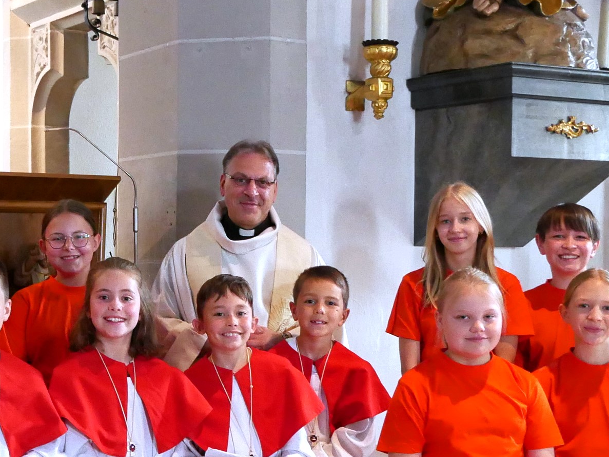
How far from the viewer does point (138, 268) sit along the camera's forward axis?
4.62 m

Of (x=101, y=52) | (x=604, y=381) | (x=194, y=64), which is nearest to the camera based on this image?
(x=604, y=381)

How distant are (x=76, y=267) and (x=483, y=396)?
136 centimetres

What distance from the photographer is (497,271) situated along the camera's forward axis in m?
3.70

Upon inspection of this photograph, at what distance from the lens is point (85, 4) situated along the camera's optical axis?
19.6ft

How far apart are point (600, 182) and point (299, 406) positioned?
7.40 feet

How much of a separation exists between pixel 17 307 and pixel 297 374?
91 centimetres

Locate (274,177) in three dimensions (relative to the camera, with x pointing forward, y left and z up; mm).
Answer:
(3947, 98, 157)

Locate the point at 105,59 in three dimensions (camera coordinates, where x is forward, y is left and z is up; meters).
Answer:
(7.03, 1.12, 0.95)

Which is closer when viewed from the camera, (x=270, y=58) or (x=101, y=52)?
(x=270, y=58)

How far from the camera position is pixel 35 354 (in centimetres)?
373

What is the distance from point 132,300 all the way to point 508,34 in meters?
2.23

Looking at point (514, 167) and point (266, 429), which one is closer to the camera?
point (266, 429)

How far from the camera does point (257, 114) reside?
15.5 feet

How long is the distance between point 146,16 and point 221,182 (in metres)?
1.14

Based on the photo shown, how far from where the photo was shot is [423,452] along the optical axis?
9.81ft

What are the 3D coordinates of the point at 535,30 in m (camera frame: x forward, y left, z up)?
(4.93, -0.88, 0.75)

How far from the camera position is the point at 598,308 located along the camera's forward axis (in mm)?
3180

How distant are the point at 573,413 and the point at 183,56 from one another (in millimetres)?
2199

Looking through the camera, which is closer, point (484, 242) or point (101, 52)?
point (484, 242)

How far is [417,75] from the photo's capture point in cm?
510

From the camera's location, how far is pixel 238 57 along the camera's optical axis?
4.72 m

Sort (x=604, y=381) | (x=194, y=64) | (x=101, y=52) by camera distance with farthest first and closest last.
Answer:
(x=101, y=52), (x=194, y=64), (x=604, y=381)
